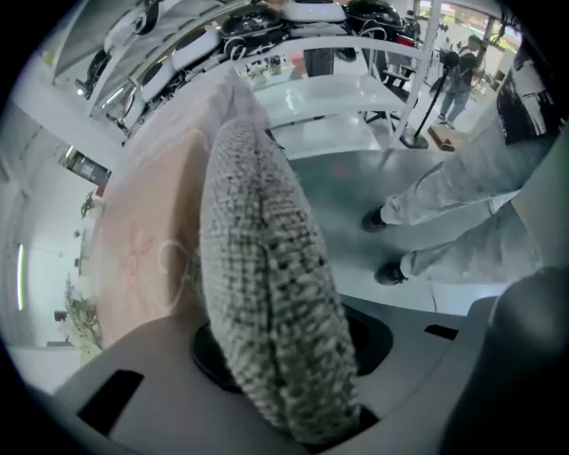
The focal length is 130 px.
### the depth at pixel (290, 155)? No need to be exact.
1.11 meters

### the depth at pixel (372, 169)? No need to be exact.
0.81 meters

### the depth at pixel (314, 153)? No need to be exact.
1.06 meters

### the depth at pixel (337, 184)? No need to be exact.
0.84 meters

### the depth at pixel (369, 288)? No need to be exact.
0.63 meters

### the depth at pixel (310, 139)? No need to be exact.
1.12 meters

